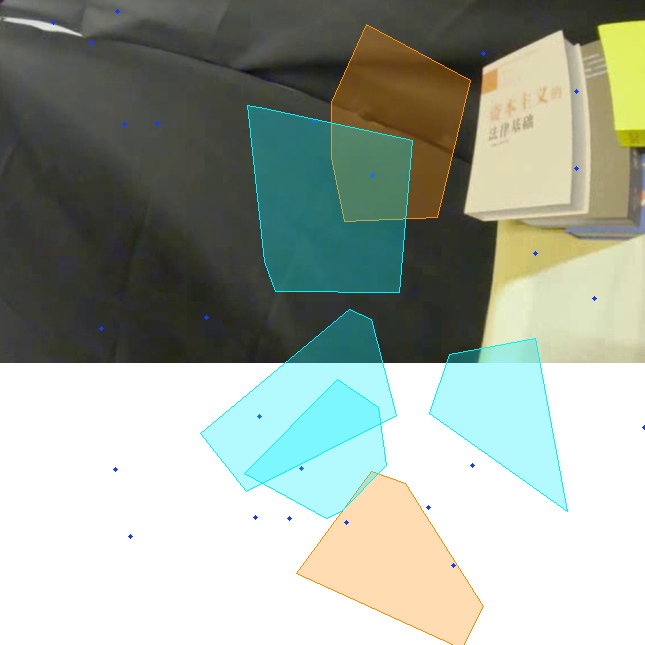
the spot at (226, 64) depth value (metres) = 0.767
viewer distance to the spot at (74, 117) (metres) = 0.698
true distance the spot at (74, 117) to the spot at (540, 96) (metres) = 0.902
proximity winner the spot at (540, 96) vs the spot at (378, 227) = spot at (540, 96)
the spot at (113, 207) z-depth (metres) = 0.698
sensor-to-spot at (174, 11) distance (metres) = 0.643
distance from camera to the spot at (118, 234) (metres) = 0.692
